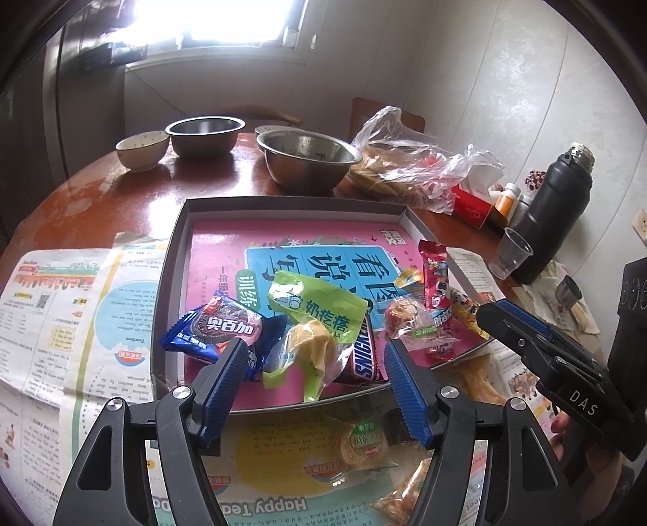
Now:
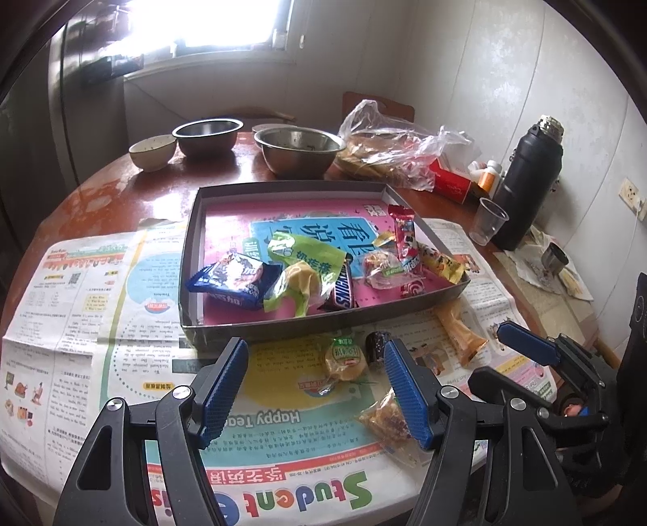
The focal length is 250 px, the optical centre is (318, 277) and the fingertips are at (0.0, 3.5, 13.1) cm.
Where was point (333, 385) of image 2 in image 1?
[347, 475]
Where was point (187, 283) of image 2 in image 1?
[162, 339]
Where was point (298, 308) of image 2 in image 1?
[308, 385]
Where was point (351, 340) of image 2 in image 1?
[373, 423]
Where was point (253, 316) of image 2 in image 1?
[248, 388]
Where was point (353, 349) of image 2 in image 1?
[374, 434]
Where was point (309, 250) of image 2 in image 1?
[322, 298]
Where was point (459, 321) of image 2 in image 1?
[486, 382]
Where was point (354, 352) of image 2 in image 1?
[375, 437]
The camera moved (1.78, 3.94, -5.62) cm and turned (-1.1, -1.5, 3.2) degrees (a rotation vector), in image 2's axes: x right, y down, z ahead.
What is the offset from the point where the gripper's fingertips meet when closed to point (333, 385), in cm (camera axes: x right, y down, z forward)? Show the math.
Match in image 1: (347, 475)
Lens distortion: too large to triangulate
Depth ≈ 19.5 cm
Right of the camera ≈ 1.2 cm
Down from the camera ≈ 9.1 cm
From the fingertips = (right, down, depth) − fingertips = (1.2, 9.1, 19.5) − (0.0, 3.5, 13.1) = (1.2, 5.6, 6.4) cm
Is that point where the fingertips would close? no
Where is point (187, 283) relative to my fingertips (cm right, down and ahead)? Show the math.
Match in image 1: (162, 339)
Lens distortion: too large to triangulate
Depth ≈ 20.1 cm
Right of the camera ≈ -11.7 cm
Down from the camera ≈ 0.5 cm
From the fingertips = (right, down, depth) − fingertips = (-11.7, 0.5, 20.1) − (0.0, 3.5, 13.1) = (-11.7, -3.0, 7.0) cm
Is that point where the fingertips would close? no
